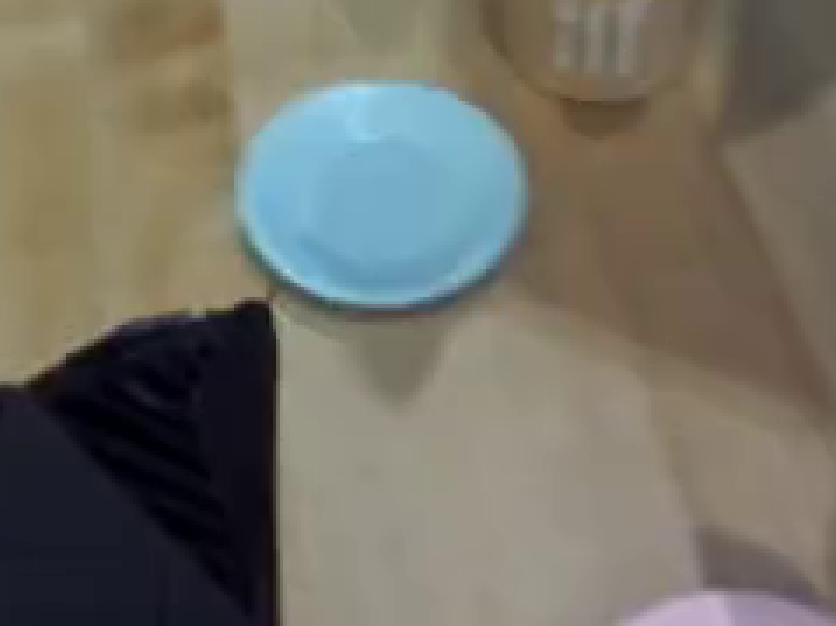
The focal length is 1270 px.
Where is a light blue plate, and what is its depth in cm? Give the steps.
Location: (379, 180)
Opposite edges: (239, 195), (526, 195)
Span in the image = 526 - 239 = 287 px
Actual span ≈ 8.0 cm
Depth = focal length × actual span / span in the image = 1270 × 8.0 / 287 = 35.4 cm
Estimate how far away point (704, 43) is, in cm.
39.0
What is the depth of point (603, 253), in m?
0.35
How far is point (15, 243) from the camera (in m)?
0.37
